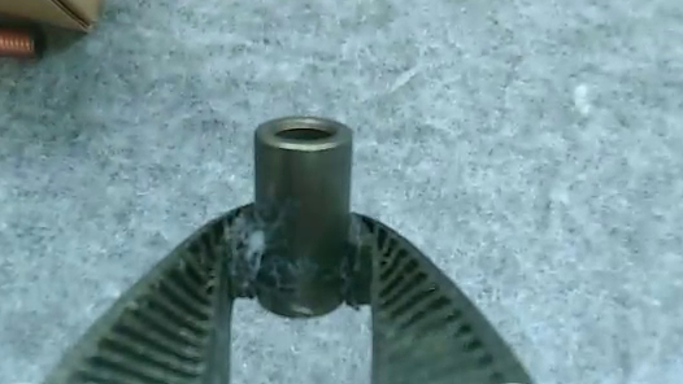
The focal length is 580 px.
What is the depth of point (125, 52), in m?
0.184
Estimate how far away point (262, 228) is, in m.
0.110
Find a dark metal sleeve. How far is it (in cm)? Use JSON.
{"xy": [301, 152], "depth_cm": 10.3}
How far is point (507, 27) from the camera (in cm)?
18.3
